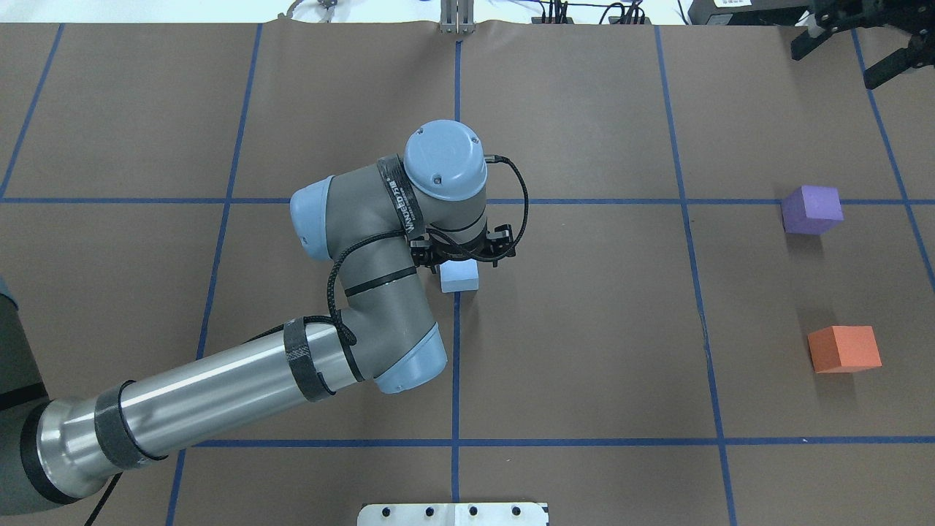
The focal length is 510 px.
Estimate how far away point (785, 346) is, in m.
0.82
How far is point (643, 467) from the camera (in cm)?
75.0
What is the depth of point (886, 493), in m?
0.74
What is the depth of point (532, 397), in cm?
78.4
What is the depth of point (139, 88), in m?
0.97
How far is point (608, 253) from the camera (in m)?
0.86
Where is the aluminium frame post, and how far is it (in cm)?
(456, 16), 99.2 cm
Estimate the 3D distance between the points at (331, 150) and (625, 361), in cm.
62.8
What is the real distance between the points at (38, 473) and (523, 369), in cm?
57.7
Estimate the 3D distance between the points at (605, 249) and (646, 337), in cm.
16.0
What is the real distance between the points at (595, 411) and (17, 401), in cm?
68.4
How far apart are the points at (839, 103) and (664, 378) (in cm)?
66.3
